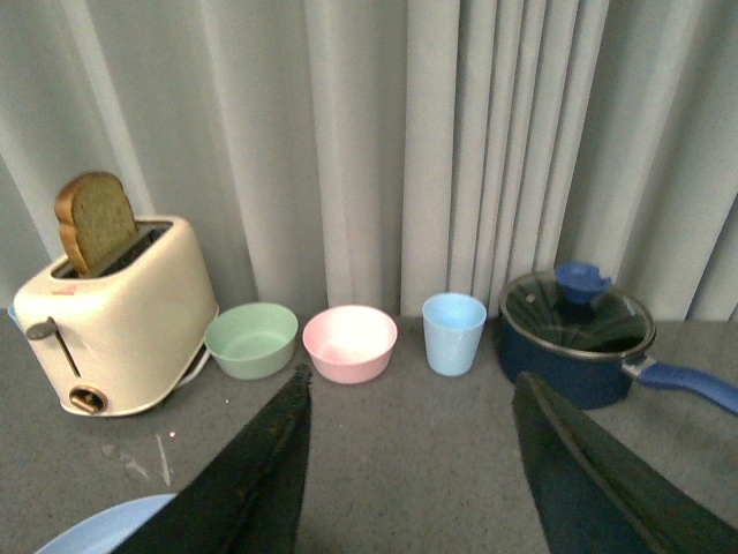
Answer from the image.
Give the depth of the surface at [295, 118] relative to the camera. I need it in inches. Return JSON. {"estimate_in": 21.3}
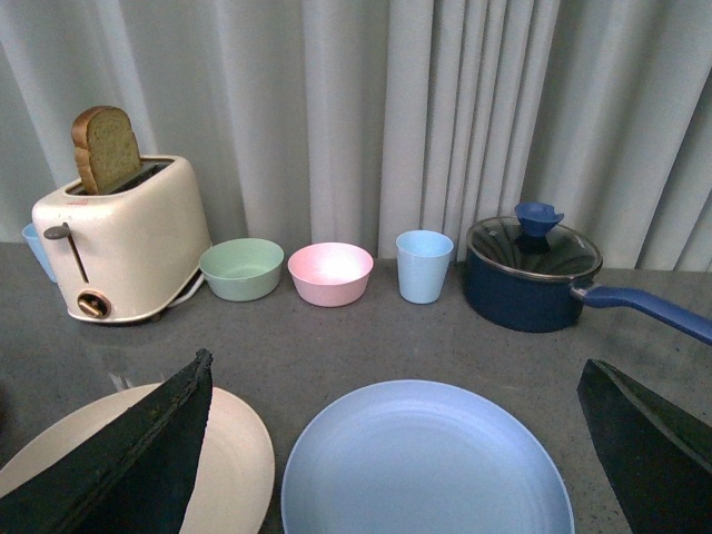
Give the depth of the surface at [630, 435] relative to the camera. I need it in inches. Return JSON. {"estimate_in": 3.3}
